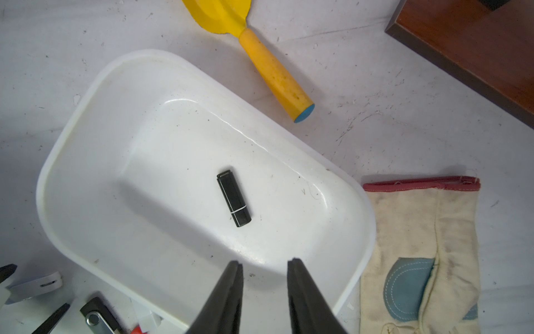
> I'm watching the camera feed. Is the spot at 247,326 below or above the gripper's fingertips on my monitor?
Below.
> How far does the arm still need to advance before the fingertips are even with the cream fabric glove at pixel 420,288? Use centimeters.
About 7.0 cm.
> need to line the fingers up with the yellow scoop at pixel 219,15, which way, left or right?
Left.
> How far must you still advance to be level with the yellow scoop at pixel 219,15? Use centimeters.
About 17.2 cm.
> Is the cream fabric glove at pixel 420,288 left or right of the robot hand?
Right.
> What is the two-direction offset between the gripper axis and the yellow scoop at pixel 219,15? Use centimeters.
Left: 4.8 cm, then up: 12.9 cm.
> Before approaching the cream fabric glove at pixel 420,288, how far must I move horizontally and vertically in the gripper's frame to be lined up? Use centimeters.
Right: 17.6 cm, then down: 12.5 cm.
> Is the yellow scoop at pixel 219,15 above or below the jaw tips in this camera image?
Above.
